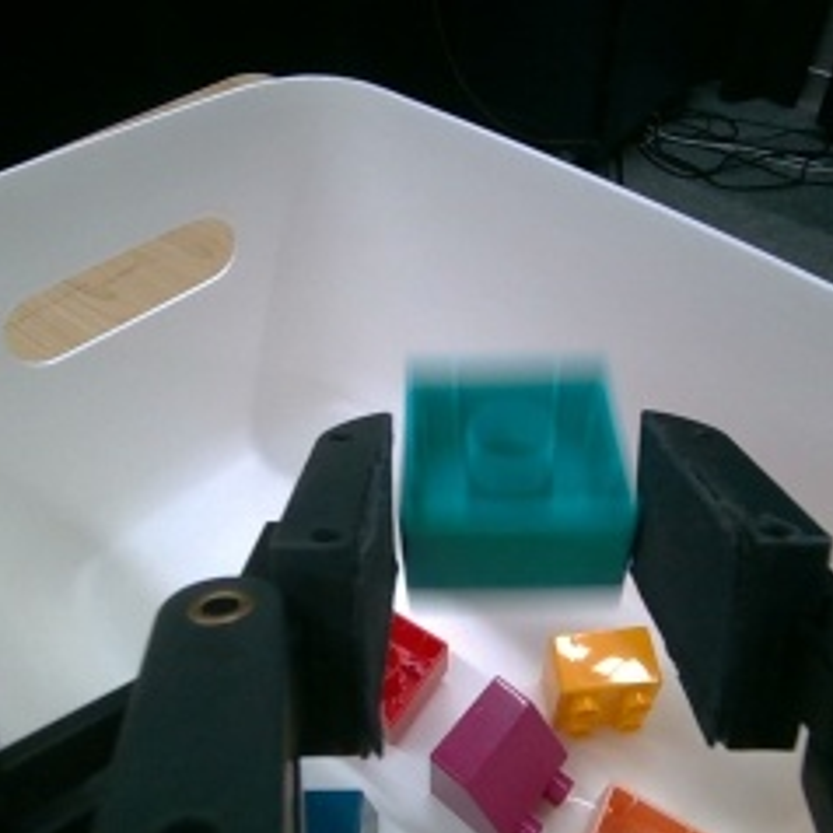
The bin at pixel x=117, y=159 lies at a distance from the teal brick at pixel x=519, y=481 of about 19.3 cm.
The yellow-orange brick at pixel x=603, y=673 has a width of 3.3 cm.
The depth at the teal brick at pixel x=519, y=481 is 9.2 cm.
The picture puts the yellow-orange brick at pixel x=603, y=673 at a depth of 22.6 cm.
